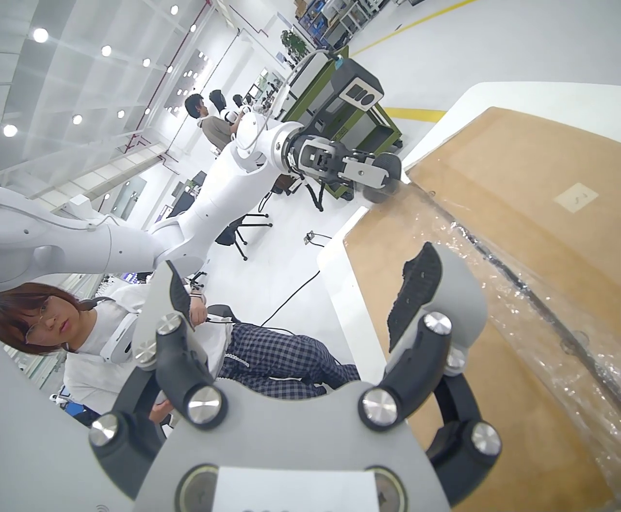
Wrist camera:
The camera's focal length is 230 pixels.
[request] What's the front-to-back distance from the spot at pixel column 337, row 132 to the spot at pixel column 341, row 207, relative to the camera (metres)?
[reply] 0.46
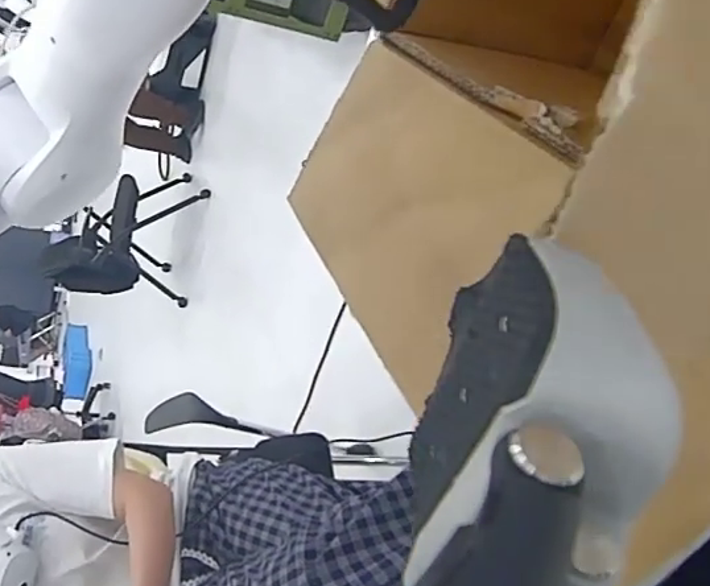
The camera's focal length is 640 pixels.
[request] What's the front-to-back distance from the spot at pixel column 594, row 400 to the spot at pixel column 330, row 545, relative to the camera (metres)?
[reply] 0.77
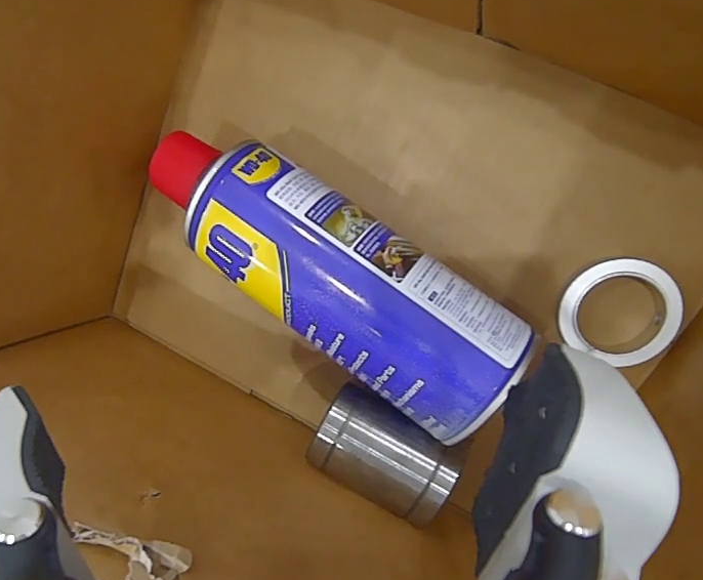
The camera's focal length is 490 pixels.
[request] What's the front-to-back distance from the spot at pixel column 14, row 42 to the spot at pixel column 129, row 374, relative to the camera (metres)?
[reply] 0.08
